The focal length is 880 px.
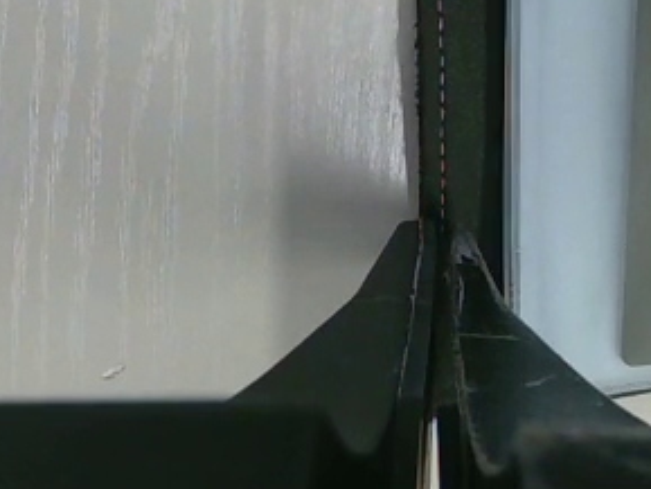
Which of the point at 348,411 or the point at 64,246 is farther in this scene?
the point at 64,246

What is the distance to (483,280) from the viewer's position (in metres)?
0.116

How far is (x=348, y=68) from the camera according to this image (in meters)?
0.139

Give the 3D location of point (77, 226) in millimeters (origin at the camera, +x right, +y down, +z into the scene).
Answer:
(-37, -3, 138)

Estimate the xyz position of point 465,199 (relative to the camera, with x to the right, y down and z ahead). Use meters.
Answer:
(0.023, -0.007, 0.143)

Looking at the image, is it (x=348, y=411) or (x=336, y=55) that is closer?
(x=348, y=411)

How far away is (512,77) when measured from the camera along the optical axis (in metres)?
0.138

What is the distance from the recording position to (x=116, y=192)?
13.8 cm

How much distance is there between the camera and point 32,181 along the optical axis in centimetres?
13.5

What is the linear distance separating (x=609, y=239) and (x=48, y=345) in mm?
93

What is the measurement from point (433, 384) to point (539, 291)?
2.76 inches

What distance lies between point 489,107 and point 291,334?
5.0 centimetres

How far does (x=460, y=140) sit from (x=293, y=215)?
1.17 inches

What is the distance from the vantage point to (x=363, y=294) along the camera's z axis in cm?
11.2

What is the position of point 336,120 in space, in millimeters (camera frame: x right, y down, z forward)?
(2, -20, 142)

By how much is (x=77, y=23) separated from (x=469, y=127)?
2.41 inches

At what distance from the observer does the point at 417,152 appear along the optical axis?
14.6cm

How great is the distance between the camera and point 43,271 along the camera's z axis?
14.0 centimetres

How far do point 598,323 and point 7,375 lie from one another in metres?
0.097

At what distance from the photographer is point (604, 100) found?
0.141 meters
